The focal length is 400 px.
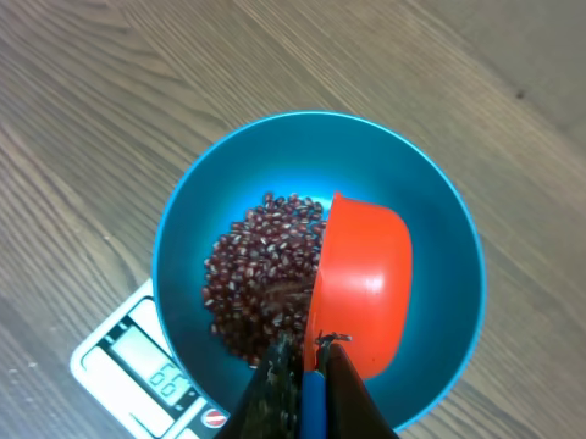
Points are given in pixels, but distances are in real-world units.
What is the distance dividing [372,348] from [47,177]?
0.270 m

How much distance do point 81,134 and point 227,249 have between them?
15.5 centimetres

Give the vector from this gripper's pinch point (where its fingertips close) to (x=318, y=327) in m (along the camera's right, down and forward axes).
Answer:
(0.001, -0.004, 0.018)

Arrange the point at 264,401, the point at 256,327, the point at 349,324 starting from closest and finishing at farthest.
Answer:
the point at 264,401, the point at 349,324, the point at 256,327

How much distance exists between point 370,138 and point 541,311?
8.71 inches

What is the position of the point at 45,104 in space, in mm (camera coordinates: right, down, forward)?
(-184, -86, 306)

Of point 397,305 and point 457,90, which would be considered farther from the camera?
point 457,90

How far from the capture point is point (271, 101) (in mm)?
336

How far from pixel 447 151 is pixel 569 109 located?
13.4 cm

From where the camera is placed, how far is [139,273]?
0.279 m

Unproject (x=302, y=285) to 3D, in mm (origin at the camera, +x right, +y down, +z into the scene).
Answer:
(6, 41, 242)

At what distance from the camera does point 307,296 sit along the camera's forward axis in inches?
9.45

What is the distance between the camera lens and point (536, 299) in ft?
1.044

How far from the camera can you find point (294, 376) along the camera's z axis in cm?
7.6

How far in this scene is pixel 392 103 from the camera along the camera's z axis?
355 mm

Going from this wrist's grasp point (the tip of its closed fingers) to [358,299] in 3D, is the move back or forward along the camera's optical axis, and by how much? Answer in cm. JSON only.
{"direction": "forward", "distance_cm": 2.2}

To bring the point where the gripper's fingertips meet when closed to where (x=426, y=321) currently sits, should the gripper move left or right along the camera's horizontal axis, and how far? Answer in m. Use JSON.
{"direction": "right", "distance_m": 0.074}

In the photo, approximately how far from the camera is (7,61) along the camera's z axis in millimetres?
311

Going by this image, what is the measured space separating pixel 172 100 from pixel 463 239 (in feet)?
0.799

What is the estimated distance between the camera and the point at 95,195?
29.1cm

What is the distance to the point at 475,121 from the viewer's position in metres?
0.364

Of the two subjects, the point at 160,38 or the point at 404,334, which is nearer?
the point at 404,334

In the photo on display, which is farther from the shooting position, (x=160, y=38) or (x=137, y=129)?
(x=160, y=38)

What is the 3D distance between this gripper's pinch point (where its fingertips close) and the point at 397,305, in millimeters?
40

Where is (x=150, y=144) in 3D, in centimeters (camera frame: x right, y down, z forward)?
(-10.8, -5.7, 30.9)

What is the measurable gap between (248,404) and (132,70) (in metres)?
0.325

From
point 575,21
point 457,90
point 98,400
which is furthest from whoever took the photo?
point 457,90
